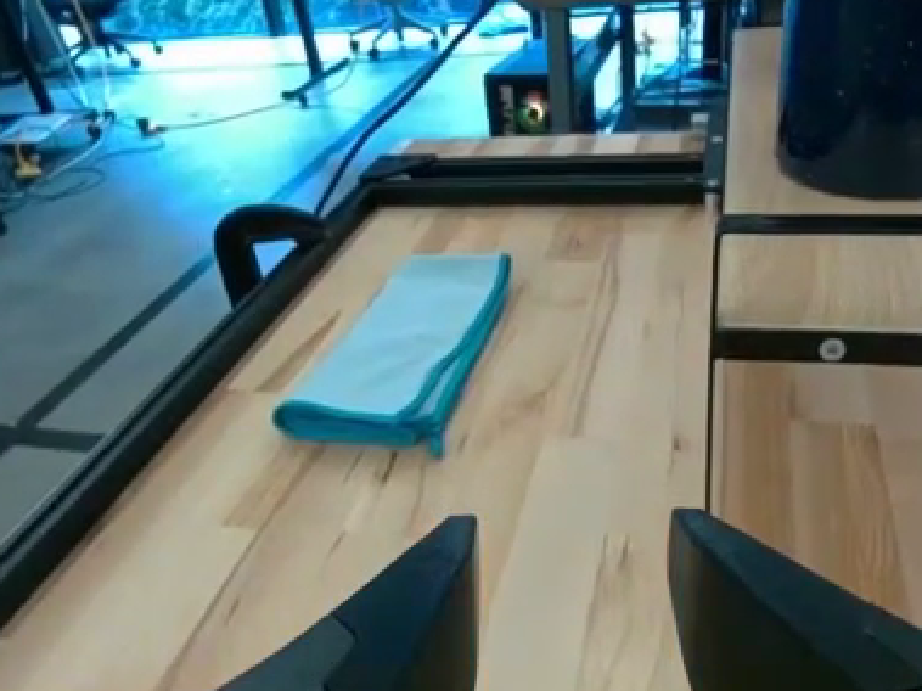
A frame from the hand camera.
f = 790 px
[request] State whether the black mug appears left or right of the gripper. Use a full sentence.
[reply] With the gripper as reference, the black mug sits to the right.
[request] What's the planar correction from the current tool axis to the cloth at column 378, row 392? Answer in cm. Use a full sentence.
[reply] The sideways and vertical offset from the gripper's axis to the cloth at column 378, row 392 is 8.1cm left and 9.4cm down.
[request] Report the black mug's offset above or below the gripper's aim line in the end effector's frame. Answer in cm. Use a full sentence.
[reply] For the arm to point straight at the black mug, its up/down shift in the gripper's own frame is 8.5cm up.
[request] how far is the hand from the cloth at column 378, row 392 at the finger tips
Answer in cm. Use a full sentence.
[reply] The separation between the fingertips and the cloth measures 36.6cm.
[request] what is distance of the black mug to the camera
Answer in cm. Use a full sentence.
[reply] The black mug sits 27.2cm from the camera.
